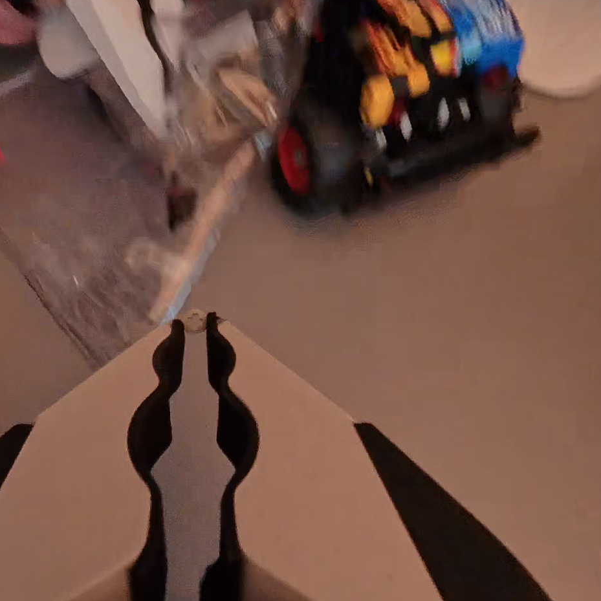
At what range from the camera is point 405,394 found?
0.831 feet

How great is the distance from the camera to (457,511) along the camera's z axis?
0.265 feet

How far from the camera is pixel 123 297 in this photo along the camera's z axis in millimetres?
210

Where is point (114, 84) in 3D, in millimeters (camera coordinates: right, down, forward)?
(-93, -101, 254)

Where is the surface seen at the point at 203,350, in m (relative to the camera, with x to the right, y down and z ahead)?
(-0.049, 0.026, 0.245)

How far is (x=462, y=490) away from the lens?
0.236 meters

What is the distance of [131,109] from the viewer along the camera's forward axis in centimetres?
25.1

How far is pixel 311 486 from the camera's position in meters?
0.081

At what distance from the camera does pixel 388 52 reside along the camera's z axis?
23.8 cm

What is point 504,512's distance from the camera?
0.235 meters

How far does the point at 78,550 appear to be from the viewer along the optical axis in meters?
0.062
